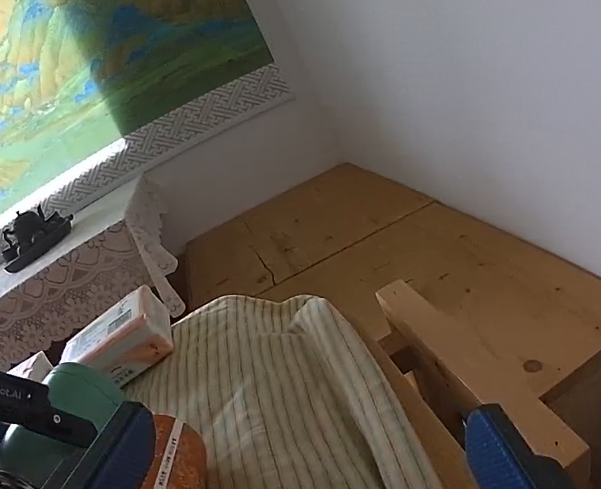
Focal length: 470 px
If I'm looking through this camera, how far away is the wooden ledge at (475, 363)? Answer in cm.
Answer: ~28.9 cm.
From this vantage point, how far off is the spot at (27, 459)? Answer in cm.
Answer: ~24.4 cm.
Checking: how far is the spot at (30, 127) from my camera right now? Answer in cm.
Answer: ~150.5 cm.
